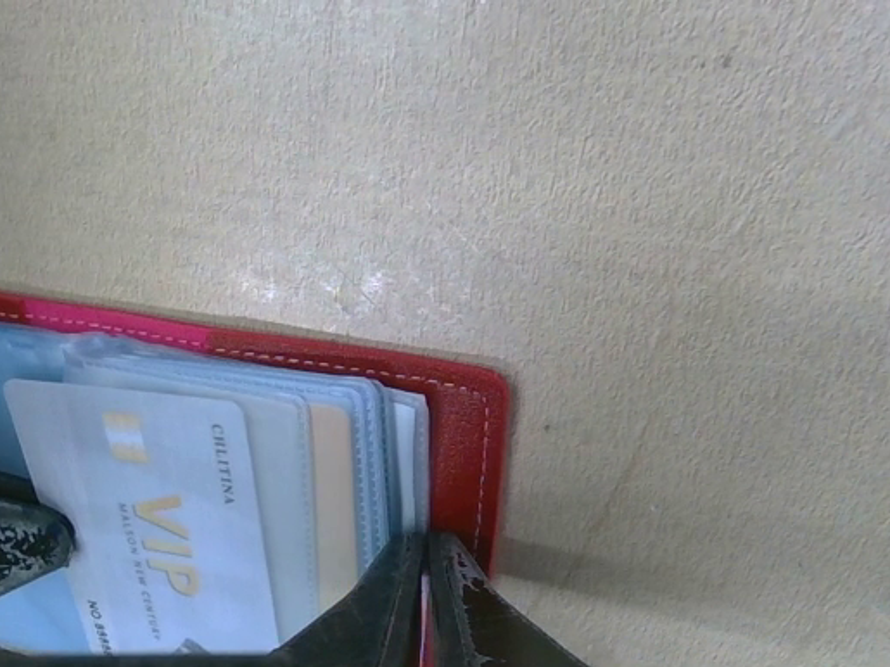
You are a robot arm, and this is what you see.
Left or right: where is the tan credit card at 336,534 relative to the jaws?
Left, as far as I can tell.
